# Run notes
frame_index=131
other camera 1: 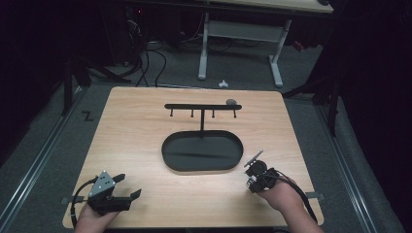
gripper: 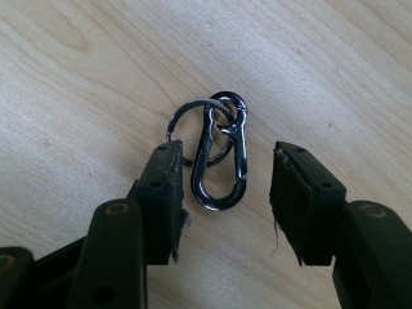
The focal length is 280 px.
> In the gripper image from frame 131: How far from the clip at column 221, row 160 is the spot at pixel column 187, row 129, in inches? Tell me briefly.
Estimated: 0.8 inches.
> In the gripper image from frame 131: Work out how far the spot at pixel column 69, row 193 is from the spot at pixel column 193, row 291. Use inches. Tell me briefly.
approx 2.8 inches
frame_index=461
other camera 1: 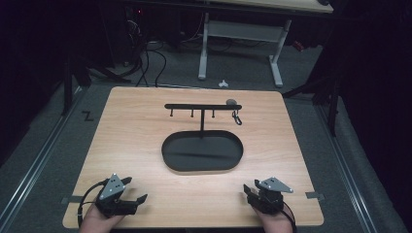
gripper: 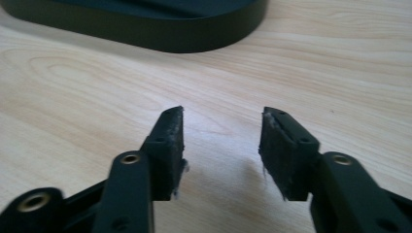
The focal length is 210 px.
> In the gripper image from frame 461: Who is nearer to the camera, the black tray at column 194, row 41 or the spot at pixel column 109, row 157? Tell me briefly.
The spot at pixel column 109, row 157 is closest.
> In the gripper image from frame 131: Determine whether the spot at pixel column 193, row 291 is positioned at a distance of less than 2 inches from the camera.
Nope
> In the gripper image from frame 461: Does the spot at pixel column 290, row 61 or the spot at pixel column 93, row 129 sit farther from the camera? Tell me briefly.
The spot at pixel column 290, row 61, by depth.
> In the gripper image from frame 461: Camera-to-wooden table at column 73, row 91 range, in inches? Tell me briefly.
Its depth is about 6.0 inches.
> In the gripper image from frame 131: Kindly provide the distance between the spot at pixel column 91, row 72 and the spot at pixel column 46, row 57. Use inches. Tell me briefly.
Roughly 0.7 inches in a straight line.
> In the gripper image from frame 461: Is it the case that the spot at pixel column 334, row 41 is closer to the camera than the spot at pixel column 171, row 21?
Nope
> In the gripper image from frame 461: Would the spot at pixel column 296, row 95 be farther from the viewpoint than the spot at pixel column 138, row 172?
Yep
